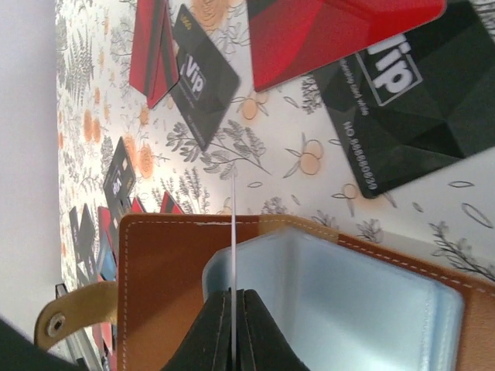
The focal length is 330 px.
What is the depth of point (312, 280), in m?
0.14
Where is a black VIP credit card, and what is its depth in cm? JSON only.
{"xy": [427, 102], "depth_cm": 10.2}
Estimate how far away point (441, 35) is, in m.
0.10
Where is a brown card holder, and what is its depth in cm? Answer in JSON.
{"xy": [169, 243], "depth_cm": 13.9}
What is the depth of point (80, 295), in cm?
14.9
